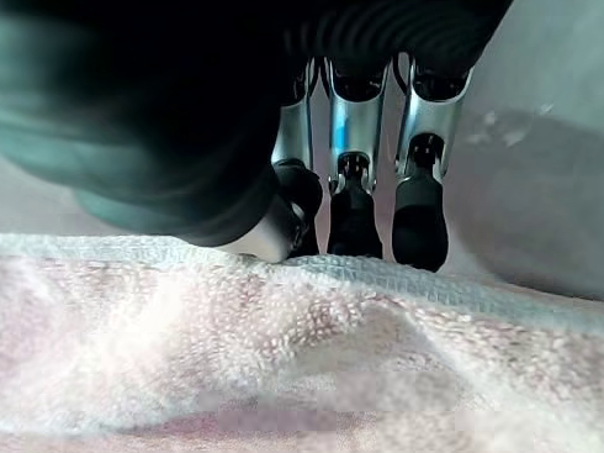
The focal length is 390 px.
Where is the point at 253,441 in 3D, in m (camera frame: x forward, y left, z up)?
(0.143, 0.018, -0.080)

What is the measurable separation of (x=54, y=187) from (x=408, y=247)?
16.6cm

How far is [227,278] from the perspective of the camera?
0.367ft

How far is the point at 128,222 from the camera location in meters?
0.07

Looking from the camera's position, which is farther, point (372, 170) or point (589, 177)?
point (589, 177)

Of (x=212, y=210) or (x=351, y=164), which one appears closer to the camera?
(x=212, y=210)

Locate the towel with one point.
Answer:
(313, 358)

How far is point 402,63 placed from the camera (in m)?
0.14

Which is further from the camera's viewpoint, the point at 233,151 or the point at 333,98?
the point at 333,98

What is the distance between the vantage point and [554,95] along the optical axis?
154 millimetres

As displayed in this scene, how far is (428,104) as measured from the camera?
4.67 inches

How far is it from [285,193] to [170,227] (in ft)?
0.13

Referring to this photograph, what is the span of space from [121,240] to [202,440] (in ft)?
0.26

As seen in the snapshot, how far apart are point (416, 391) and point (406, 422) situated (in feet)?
0.05

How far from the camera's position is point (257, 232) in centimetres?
9.8

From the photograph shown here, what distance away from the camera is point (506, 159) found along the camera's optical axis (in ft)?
0.57

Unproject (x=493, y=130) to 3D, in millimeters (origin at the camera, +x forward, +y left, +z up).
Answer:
(165, -81, 40)

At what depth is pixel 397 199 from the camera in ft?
0.42
